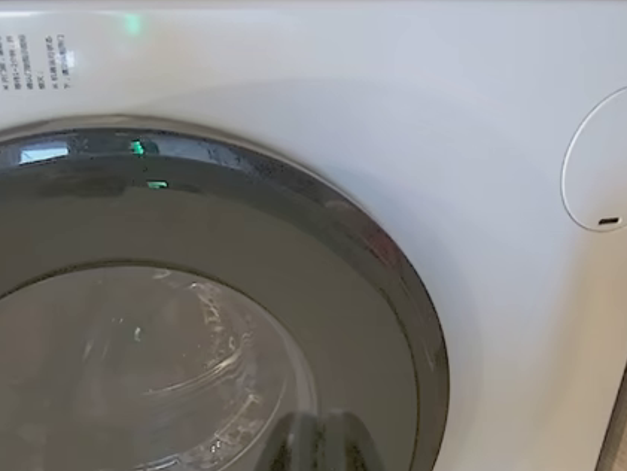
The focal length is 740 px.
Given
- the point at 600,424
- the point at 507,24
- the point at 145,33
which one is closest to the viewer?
the point at 145,33

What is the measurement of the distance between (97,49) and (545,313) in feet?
1.296

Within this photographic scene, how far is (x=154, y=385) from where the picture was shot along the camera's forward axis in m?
0.555

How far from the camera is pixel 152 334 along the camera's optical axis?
0.535 m

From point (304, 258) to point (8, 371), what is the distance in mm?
227

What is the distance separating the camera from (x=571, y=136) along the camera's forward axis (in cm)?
54.1

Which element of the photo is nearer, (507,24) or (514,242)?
(507,24)

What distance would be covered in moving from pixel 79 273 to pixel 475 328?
0.306 m

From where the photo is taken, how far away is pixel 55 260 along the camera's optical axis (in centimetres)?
45.5

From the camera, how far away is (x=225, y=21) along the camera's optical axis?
44.8 cm

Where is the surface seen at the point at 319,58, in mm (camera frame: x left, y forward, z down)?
(-3, 471, -109)

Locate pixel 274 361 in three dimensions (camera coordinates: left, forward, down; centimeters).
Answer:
(3.1, 55.6, 9.6)

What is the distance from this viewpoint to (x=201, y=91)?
458 mm

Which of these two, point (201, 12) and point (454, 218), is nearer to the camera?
point (201, 12)

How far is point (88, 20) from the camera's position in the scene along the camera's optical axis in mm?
429

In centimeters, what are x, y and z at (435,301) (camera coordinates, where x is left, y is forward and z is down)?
(-9.3, 56.3, 5.1)

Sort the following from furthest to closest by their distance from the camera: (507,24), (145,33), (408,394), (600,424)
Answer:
1. (600,424)
2. (408,394)
3. (507,24)
4. (145,33)

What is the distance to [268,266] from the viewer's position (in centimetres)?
48.8

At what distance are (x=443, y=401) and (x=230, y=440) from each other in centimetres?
17.6

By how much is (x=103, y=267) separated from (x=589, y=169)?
0.358 m

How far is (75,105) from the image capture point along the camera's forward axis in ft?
1.446

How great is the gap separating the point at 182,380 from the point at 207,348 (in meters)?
0.035

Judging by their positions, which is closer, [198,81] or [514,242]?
[198,81]
